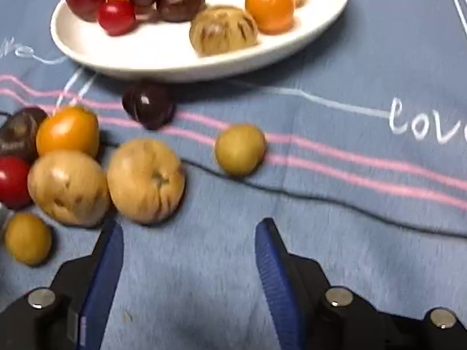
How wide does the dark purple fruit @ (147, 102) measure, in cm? 3.3 cm
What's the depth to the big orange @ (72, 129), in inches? 7.7 in
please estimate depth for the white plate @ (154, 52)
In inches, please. 10.8 in
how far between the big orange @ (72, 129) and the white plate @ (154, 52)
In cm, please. 10.8 cm
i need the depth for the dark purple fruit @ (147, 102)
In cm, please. 21.7 cm
